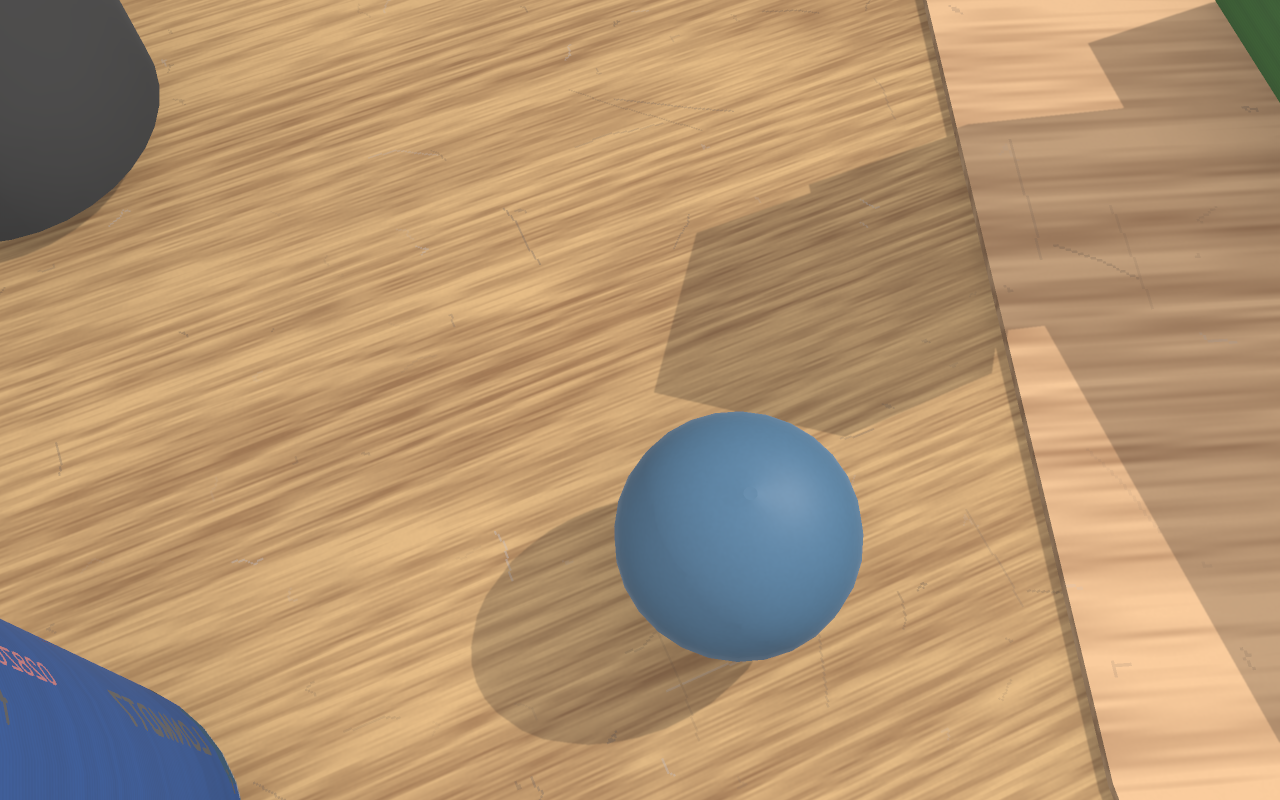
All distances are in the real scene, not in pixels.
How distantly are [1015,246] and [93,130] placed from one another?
19.3cm

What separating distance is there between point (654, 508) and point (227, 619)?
8.7cm

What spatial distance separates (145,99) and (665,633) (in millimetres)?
161

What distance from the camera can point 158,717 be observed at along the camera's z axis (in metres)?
0.17

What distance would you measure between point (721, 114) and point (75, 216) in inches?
5.68

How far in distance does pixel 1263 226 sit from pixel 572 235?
15.1cm

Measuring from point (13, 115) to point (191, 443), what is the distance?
6.9 cm

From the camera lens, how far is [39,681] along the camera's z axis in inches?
5.28

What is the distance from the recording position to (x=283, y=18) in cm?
27.0

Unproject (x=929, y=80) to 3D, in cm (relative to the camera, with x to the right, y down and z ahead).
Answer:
(6.8, -7.5, 26.5)

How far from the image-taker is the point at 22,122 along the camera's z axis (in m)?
0.21

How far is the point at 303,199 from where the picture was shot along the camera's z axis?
249mm

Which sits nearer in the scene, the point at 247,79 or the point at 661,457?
the point at 661,457

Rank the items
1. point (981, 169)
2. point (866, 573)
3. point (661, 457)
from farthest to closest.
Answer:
point (981, 169) → point (866, 573) → point (661, 457)

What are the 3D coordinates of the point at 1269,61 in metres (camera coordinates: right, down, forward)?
(0.144, -0.078, 0.260)

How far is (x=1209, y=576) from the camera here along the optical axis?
0.705 ft

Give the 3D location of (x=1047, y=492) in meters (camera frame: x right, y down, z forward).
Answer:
(0.079, 0.018, 0.221)

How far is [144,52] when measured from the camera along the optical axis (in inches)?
9.76

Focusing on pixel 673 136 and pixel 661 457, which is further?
pixel 673 136

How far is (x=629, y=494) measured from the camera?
0.19 meters

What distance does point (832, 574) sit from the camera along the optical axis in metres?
0.18

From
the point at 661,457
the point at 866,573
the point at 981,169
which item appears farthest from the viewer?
the point at 981,169

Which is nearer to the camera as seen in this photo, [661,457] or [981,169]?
[661,457]
